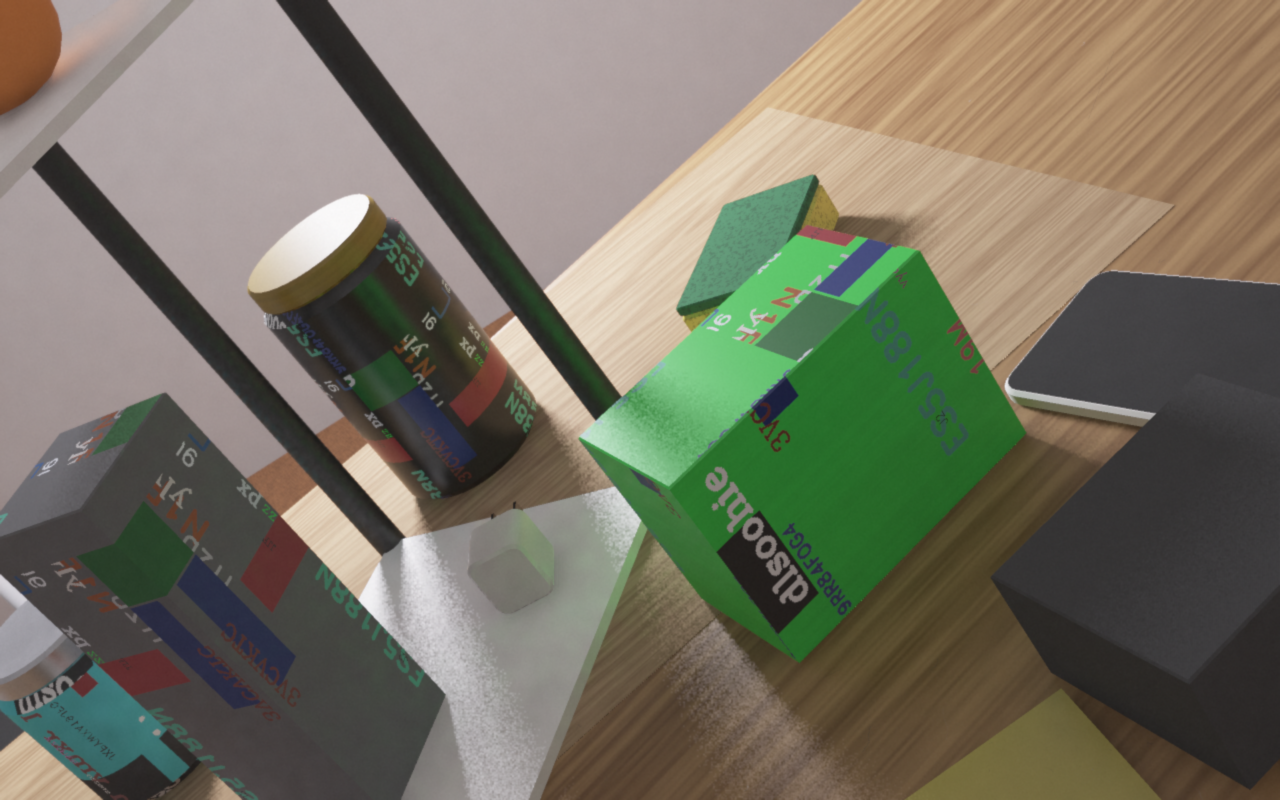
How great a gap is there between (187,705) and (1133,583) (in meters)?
0.381

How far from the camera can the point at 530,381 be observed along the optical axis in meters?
0.921

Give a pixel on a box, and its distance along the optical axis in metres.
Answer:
[1171,579], 0.471 metres

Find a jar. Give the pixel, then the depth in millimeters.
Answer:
[393, 348], 812 millimeters

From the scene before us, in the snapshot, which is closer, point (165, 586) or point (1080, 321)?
point (165, 586)

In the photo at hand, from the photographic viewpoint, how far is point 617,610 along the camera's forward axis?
0.704m

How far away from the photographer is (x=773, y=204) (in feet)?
2.788

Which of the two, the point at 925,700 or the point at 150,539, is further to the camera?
the point at 150,539

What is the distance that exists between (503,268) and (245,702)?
8.22 inches

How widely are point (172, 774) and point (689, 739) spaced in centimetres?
31.1

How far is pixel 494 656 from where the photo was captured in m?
0.719

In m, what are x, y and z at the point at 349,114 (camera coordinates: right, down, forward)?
(-0.560, -0.550, 3.080)

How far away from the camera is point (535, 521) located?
78.8cm

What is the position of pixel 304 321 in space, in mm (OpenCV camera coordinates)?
(-168, -39, 799)

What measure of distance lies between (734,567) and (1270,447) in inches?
7.54

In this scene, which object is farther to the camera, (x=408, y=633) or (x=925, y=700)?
(x=408, y=633)

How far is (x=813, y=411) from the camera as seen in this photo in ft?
1.927

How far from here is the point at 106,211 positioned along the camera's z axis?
2.438 feet

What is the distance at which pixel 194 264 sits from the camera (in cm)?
318.2
